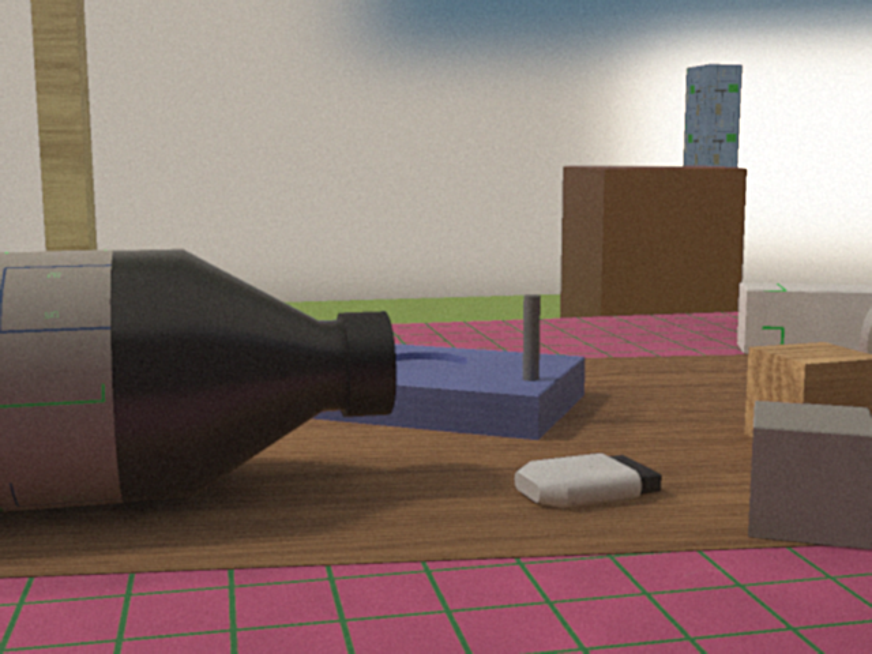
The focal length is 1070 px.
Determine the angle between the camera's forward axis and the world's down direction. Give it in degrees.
80

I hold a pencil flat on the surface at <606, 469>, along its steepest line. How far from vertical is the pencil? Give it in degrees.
89

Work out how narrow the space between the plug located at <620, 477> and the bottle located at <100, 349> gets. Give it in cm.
3.8

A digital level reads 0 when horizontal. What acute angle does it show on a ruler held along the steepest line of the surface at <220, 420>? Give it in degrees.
79

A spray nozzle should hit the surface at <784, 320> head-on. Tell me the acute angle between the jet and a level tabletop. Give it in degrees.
0

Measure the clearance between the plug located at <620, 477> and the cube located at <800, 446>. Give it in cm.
2.3

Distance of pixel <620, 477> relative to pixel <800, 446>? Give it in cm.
5.1

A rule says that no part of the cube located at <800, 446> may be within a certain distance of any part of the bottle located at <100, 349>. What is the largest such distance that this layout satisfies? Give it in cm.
9.4

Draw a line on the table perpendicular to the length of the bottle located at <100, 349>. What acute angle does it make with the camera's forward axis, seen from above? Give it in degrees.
14

